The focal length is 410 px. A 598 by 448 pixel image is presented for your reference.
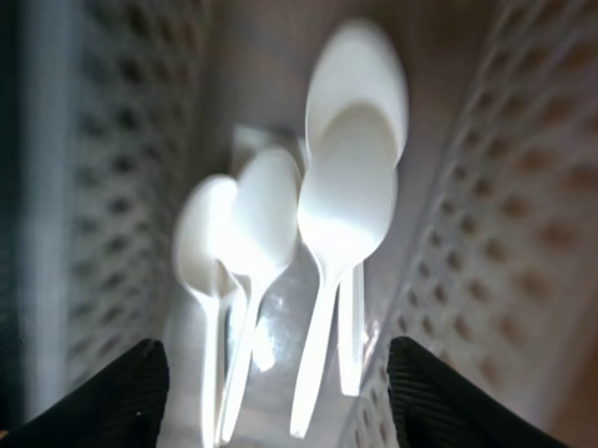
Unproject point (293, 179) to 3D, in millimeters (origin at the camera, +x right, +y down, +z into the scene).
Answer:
(-3, -18, 169)

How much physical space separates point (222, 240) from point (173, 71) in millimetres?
72

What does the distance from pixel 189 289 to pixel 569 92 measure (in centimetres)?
18.0

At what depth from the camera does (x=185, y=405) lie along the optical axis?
220mm

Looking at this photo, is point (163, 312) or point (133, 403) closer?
point (133, 403)

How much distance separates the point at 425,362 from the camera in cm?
8.0

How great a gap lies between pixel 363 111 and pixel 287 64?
3.8cm

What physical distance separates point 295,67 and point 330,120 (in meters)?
0.028

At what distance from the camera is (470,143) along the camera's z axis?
174 mm

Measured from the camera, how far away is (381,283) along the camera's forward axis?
0.638 feet

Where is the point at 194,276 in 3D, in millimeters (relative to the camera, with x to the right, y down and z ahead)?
(-49, 25, 186)

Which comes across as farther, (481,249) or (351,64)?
(481,249)

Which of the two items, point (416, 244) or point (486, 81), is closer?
point (486, 81)

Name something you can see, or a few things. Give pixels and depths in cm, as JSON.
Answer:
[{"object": "spoons", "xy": [343, 200], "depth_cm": 15.7}]

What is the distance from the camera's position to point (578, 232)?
184 millimetres

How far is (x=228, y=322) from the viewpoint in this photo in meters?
0.201

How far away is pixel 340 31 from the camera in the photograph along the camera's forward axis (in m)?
0.158

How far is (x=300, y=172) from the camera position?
174mm
